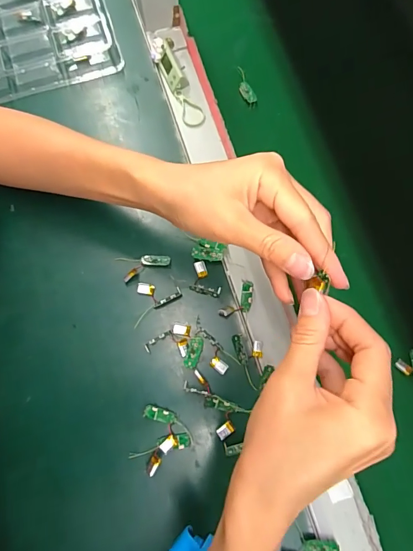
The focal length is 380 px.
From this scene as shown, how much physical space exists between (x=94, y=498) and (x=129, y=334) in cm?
13.7

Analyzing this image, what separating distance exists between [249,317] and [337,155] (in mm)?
407

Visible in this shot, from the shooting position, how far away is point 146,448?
0.33 meters

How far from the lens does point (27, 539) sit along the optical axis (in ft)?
1.01

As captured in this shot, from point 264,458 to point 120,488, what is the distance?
18.2 centimetres

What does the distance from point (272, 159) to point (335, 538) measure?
302 mm

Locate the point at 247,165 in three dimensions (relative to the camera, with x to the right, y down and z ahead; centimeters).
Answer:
(2.5, -6.7, 23.4)

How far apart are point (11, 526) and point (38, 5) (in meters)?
0.51

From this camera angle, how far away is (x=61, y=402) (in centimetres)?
34.2

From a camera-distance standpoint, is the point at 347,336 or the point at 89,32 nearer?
the point at 347,336

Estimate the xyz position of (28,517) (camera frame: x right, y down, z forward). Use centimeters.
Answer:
(-14.5, 19.7, 31.2)

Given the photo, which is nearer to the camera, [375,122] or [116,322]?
[116,322]

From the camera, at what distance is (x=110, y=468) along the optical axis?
1.068 feet

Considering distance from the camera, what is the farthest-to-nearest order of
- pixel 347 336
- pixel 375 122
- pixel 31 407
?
pixel 375 122 → pixel 31 407 → pixel 347 336

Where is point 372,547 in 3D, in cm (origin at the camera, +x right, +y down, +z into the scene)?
(13.7, 22.4, 31.6)

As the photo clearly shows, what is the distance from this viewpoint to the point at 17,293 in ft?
1.19

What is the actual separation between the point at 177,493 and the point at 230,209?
244 millimetres

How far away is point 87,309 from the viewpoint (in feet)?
1.18

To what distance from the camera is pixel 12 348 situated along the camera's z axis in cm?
35.1

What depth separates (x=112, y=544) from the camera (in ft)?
1.02

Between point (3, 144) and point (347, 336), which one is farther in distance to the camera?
point (3, 144)

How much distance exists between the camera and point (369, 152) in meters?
0.64

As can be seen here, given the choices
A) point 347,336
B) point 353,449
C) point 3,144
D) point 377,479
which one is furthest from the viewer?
point 377,479
